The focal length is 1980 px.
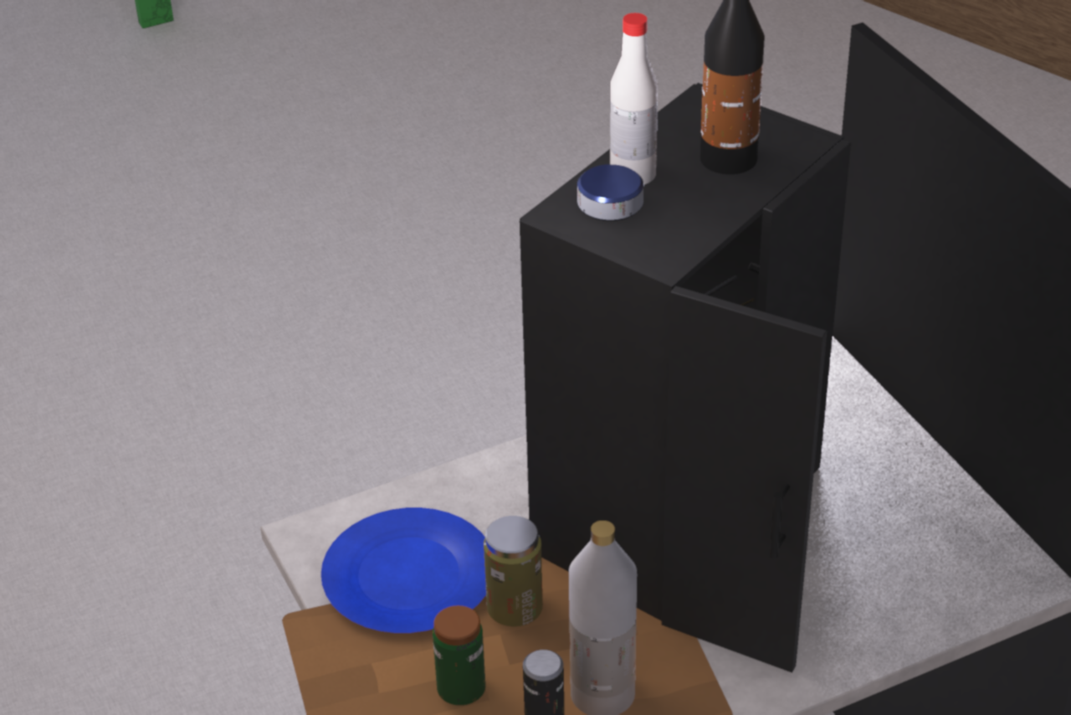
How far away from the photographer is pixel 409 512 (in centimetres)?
296.3

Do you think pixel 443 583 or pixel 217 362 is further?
pixel 217 362

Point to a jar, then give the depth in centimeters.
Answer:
(458, 655), 262.0 centimeters

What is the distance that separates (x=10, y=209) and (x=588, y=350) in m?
2.873

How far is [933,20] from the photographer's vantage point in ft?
18.531

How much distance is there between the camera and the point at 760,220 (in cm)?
283.3

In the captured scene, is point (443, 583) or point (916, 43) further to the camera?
point (916, 43)

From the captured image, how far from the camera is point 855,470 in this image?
9.949ft

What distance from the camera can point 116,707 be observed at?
148.75 inches

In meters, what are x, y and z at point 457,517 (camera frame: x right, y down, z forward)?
(-0.116, 0.238, 2.951)

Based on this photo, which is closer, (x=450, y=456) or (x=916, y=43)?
(x=450, y=456)

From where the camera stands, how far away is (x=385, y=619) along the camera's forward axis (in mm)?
2801

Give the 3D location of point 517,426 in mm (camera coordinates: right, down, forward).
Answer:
(-40, 152, 4377)

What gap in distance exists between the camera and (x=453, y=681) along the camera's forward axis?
8.705 ft

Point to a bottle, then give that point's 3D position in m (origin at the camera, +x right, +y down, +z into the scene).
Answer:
[602, 624], at (0.087, 0.344, 2.553)

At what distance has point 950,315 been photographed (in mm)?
2932

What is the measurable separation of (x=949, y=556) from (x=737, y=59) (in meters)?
0.846

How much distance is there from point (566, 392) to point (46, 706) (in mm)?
1612

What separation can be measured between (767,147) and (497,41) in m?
3.094
